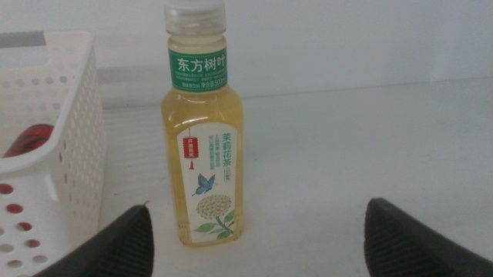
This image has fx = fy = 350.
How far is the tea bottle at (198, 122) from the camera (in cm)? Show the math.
Physical size ≈ 5.6 cm
Opposite edges: (164, 124), (242, 121)
Size in the image = √((242 − 164)² + (124 − 121)²) = 78 px
Distance = focal length × physical size ÷ size in the image = 350 × 5.6 ÷ 78 = 25.1 cm
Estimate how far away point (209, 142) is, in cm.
24.9
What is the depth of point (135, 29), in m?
0.493
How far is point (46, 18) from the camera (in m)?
0.457
